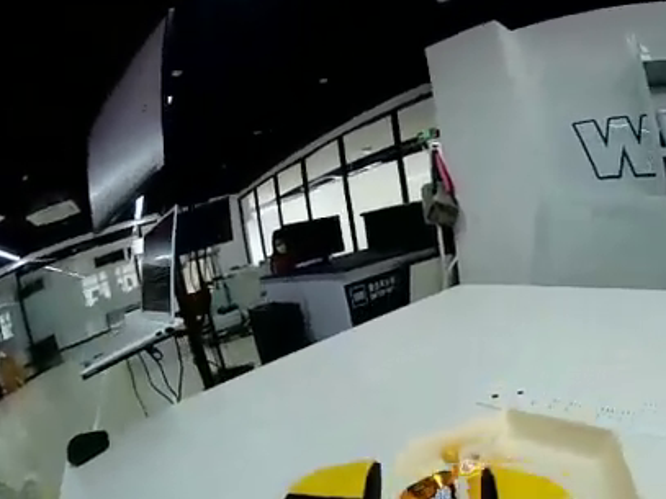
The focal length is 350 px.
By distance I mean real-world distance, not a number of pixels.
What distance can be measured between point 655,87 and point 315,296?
2759mm

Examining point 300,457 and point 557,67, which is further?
point 557,67

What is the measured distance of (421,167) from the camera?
341.9 cm

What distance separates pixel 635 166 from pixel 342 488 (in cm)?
249.6

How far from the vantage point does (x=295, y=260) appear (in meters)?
3.065

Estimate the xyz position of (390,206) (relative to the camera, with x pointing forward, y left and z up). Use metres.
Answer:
(3.511, -0.576, 0.442)

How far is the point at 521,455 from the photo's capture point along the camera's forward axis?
0.237 meters

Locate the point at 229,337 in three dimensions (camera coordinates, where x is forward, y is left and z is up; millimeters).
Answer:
(4348, 1411, -1095)

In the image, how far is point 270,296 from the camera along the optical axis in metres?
2.975

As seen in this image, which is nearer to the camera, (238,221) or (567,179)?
(567,179)

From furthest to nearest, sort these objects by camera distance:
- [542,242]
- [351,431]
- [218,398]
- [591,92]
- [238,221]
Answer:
[238,221] → [591,92] → [542,242] → [218,398] → [351,431]

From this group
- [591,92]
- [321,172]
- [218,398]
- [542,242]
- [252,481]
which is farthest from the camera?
[321,172]

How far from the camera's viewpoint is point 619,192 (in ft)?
5.489

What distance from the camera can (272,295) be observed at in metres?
2.951

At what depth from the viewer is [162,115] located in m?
0.559

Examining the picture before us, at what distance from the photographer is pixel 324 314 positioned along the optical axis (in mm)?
2389

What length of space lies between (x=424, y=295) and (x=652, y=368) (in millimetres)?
2102

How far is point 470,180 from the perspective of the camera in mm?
2369

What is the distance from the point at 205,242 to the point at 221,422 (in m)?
2.207

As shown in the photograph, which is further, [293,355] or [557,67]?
[557,67]

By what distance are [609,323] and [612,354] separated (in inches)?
5.87

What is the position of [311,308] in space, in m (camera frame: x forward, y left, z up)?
(2.494, 0.160, -0.422)

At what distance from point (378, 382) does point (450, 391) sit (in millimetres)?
124
